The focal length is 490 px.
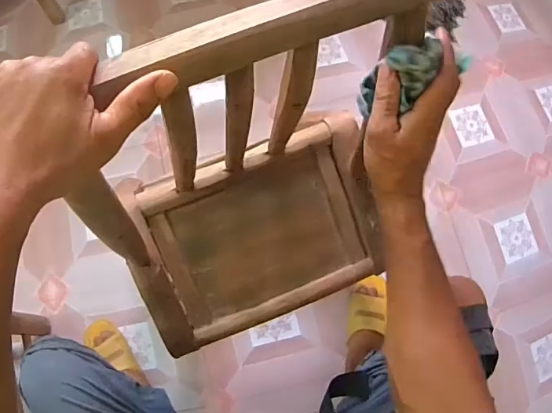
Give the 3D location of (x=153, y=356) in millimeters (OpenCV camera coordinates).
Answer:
(-257, 329, 987)

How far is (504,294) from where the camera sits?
3.484ft

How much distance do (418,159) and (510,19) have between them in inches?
46.43

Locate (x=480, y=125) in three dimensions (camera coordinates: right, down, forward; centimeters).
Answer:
(52.9, -19.6, 115.9)

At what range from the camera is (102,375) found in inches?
20.18

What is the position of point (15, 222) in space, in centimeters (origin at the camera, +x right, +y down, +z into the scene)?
(-15.3, 1.3, 25.8)

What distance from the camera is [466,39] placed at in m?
1.243

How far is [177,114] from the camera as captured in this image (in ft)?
1.291

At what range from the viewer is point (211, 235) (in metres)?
0.701

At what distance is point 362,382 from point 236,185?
32.7 cm

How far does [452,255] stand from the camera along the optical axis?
41.71 inches

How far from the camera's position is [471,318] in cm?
52.9

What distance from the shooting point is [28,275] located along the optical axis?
96.1 centimetres

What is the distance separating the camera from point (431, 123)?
0.425 meters
